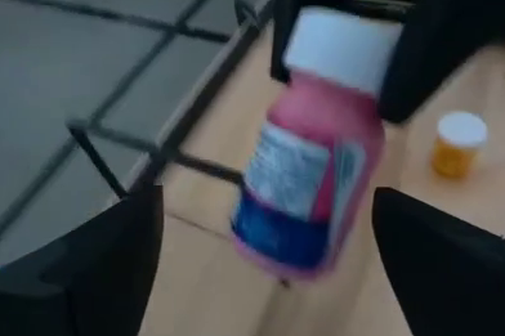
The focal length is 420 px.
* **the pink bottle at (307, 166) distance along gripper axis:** 0.008 metres.
